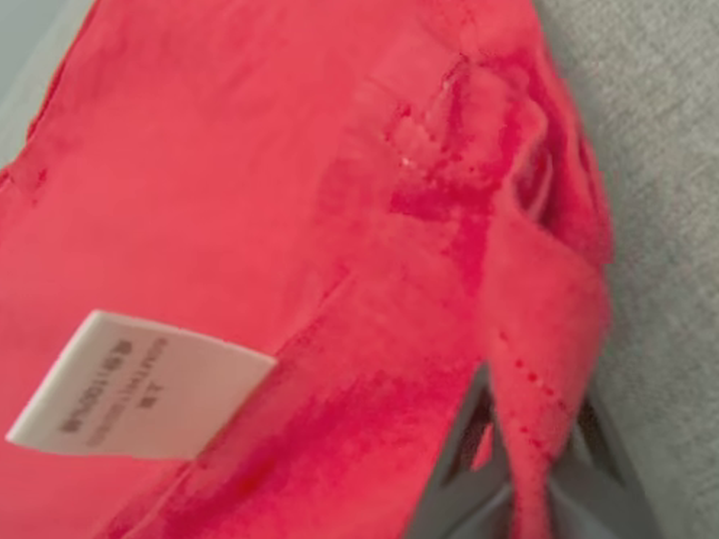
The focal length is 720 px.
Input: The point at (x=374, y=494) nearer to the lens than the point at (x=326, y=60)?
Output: yes
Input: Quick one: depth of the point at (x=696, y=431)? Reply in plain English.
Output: 3.7 inches from the camera.
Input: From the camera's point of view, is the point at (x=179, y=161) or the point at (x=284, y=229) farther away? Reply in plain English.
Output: The point at (x=179, y=161), by depth.
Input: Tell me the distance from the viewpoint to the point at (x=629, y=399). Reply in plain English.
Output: 4.0 inches from the camera.
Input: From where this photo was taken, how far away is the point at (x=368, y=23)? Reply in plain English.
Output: Its depth is about 6.3 inches.
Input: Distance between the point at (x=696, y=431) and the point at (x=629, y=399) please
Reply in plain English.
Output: roughly 0.4 inches
